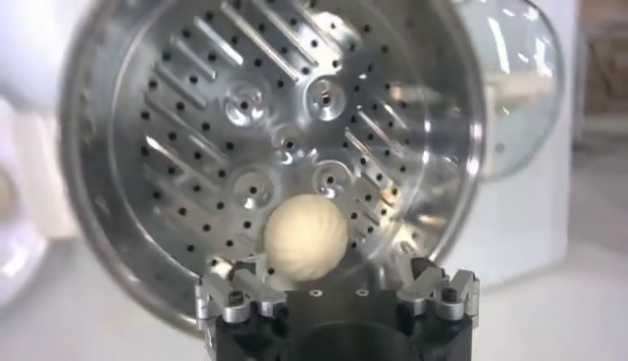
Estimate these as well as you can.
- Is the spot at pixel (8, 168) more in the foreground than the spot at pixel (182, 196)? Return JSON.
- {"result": false}
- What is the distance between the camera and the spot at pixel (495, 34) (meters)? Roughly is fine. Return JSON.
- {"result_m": 0.48}
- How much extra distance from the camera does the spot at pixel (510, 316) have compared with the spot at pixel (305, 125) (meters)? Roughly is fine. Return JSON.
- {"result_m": 0.27}
